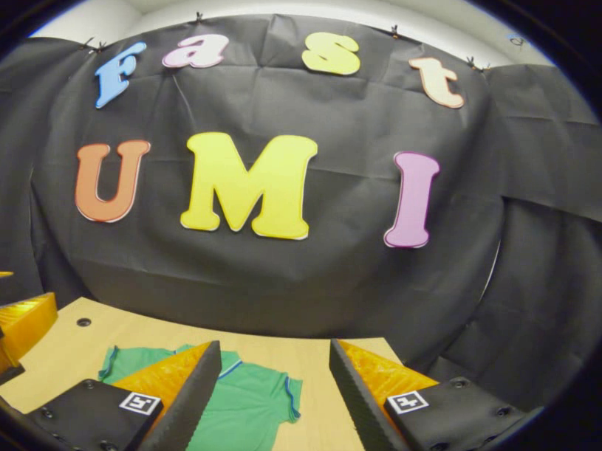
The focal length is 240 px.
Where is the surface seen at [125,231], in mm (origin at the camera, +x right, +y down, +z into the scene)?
(-532, 11, 582)

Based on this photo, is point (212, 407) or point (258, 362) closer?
point (212, 407)

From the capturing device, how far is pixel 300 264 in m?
0.622

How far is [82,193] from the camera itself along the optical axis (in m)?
0.546

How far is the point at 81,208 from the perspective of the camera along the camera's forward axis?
54.9 centimetres

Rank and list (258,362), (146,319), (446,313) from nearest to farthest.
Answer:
(258,362) < (146,319) < (446,313)

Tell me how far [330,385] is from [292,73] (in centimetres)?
103.8

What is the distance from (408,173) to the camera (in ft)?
2.059

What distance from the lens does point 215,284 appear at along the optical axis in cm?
61.7

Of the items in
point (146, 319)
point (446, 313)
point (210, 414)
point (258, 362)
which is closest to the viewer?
point (210, 414)

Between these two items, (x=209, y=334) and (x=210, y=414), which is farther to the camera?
(x=209, y=334)

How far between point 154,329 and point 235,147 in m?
0.658

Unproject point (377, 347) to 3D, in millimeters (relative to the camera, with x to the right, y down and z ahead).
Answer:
(252, 424, 627)

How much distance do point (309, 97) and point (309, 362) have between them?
0.878m

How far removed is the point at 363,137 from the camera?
651 mm

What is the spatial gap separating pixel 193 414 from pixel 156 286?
2.206 ft

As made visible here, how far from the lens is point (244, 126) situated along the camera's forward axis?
62.3 centimetres

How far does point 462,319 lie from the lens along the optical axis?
2.187 feet

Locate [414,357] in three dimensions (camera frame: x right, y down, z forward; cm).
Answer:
(44.9, 54.7, 69.0)

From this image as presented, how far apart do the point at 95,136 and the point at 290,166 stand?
0.711 meters

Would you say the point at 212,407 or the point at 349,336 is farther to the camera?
the point at 349,336

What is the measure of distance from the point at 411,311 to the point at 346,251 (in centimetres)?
34.3

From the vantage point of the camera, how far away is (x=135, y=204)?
1.915 ft
